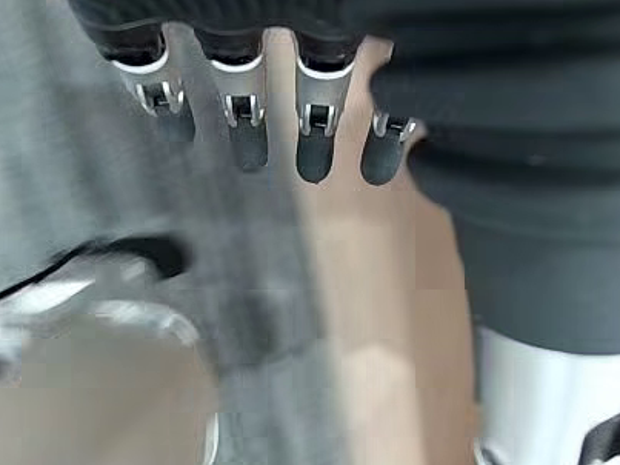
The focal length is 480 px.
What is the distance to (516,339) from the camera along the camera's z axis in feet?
0.203

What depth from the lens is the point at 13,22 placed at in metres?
0.580

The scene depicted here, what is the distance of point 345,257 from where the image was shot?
720 millimetres

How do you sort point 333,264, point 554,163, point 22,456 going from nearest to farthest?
1. point 554,163
2. point 22,456
3. point 333,264

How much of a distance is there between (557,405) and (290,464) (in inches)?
32.72

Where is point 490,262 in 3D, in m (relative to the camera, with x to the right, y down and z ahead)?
(0.022, 0.004, 0.060)

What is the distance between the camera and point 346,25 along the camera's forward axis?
67 millimetres

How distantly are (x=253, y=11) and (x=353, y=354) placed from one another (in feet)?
2.323

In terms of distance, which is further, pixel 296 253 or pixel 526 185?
pixel 296 253

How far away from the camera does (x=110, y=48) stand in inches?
4.77

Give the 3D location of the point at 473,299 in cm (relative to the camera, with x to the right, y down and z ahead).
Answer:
(2.2, 0.9, 6.7)

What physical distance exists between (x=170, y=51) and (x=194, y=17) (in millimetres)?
67

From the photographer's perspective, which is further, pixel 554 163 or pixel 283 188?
pixel 283 188

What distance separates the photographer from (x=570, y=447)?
64mm

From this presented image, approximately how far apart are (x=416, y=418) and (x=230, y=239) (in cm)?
44.1

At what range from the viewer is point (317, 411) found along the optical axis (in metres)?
0.810

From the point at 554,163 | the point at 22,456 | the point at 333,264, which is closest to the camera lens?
the point at 554,163

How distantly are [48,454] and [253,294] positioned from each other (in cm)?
59.3

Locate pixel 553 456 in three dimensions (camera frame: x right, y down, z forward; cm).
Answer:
(3.3, 3.1, 6.6)

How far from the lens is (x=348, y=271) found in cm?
72.5

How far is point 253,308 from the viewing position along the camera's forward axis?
0.736 metres

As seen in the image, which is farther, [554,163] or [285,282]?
[285,282]

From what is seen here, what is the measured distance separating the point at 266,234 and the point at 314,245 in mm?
80
